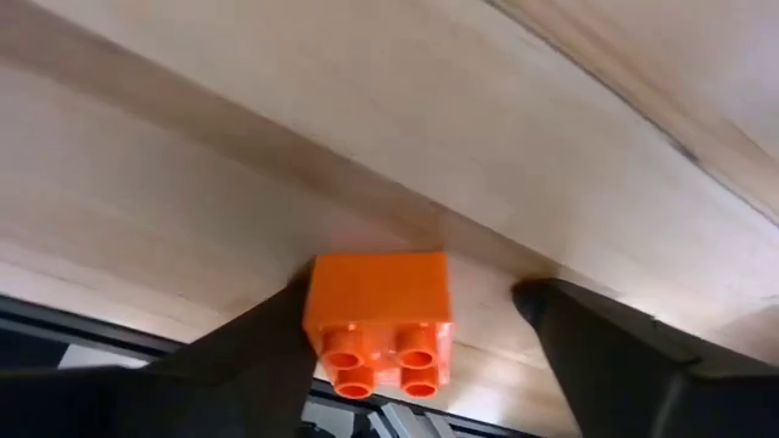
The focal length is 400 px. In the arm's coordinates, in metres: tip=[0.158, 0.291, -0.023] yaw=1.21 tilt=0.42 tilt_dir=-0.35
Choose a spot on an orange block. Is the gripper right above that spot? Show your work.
Orange block: at (379, 319)
Going straight down, the gripper lands at: (435, 285)
Gap right in the picture ≈ -0.014 m
Gap up in the picture ≈ 0.023 m, ignoring height (the point only appears below the landing spot because of the viewpoint)
Picture right, in the arm's axes = (cos(yaw), sin(yaw)) = (cos(1.21), sin(1.21)) = (0.353, 0.936)
Picture up, in the arm's axes = (-sin(yaw), cos(yaw)) = (-0.936, 0.353)
Move = gap right × picture right + gap up × picture up = -0.014 × (0.353, 0.936) + 0.023 × (-0.936, 0.353) = (-0.026, -0.005) m
Target = tip + move = (0.158, 0.291) + (-0.026, -0.005) = (0.132, 0.286) m
Length of the move = √((-0.026)² + (-0.005)²) = 0.026 m
Lined up (within 0.02 m)? 0.026 ≥ 0.02, so no
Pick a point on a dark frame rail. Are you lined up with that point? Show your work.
Dark frame rail: at (110, 323)
Going straight down, the gripper lands at: (435, 285)
Gap right in the picture ≈ -0.088 m
Gap up in the picture ≈ -0.003 m
Picture right, in the arm's axes = (cos(yaw), sin(yaw)) = (cos(1.21), sin(1.21)) = (0.353, 0.936)
Picture up, in the arm's axes = (-sin(yaw), cos(yaw)) = (-0.936, 0.353)
Move = gap right × picture right + gap up × picture up = -0.088 × (0.353, 0.936) + (-0.003) × (-0.936, 0.353) = (-0.028, -0.083) m
Target = tip + move = (0.158, 0.291) + (-0.028, -0.083) = (0.130, 0.208) m
Length of the move = √((-0.028)² + (-0.083)²) = 0.088 m
Lined up (within 0.02 m)? 0.088 ≥ 0.02, so no
